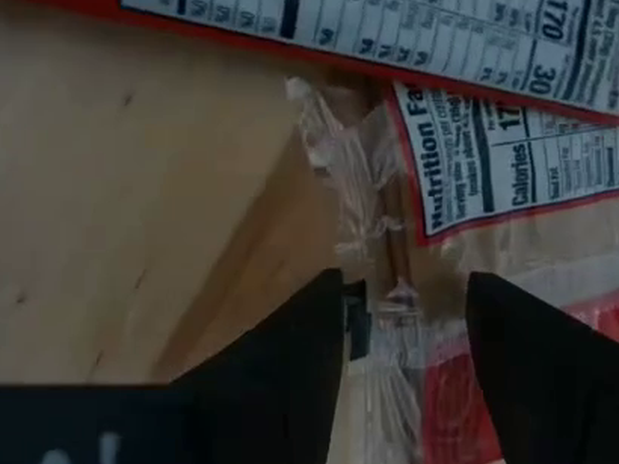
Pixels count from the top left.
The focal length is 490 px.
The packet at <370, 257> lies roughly 13 millimetres from the fingertips.
